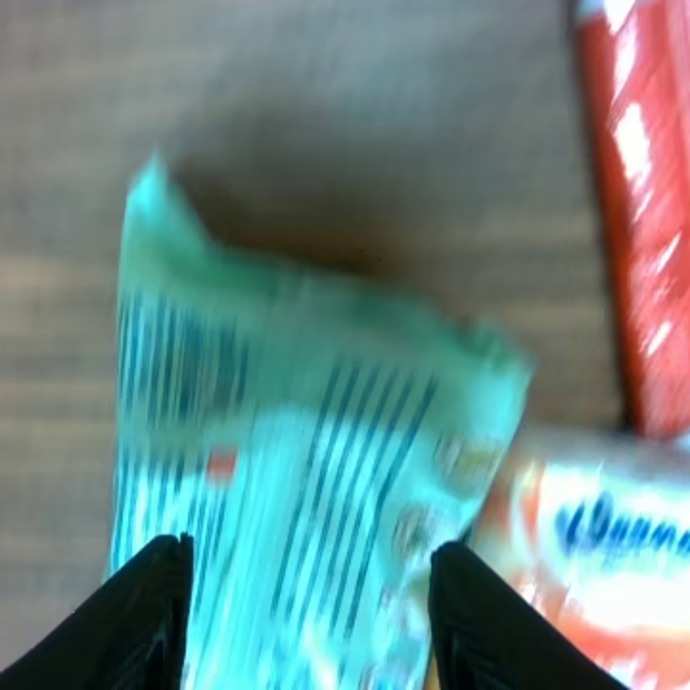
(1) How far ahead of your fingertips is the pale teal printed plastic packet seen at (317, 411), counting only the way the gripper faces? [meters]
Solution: ~0.021 meters.
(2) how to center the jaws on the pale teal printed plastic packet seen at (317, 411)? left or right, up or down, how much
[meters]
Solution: Right 0.000 meters, up 0.016 meters.
